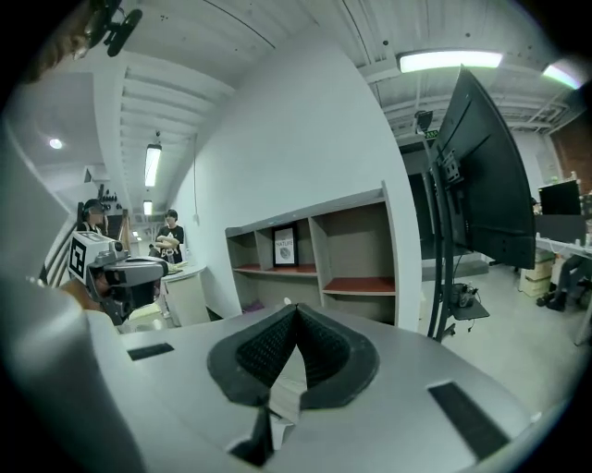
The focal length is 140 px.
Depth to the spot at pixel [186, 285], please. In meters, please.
1.00 m

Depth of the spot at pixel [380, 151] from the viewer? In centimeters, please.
43 cm

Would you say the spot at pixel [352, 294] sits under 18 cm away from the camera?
no

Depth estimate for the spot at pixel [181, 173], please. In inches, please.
77 in

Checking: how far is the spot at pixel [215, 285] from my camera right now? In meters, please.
1.37 m

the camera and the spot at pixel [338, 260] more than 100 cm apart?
no

